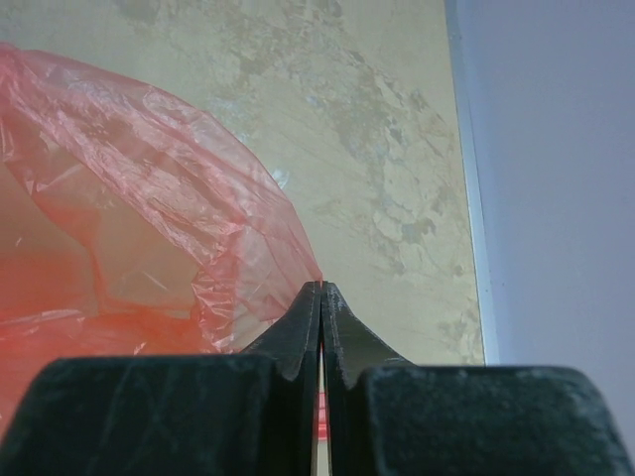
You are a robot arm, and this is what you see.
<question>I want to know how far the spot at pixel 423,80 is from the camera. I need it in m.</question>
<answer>Approximately 0.523 m.</answer>
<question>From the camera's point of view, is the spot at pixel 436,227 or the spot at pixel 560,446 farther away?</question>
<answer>The spot at pixel 436,227, by depth.</answer>
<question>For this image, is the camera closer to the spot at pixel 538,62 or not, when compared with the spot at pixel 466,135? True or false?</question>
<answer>True</answer>
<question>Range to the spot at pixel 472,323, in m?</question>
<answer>I'd estimate 0.461 m.</answer>
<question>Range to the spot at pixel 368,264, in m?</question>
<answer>0.437 m.</answer>
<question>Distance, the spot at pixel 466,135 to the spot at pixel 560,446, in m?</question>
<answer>Around 0.550 m, point to point.</answer>
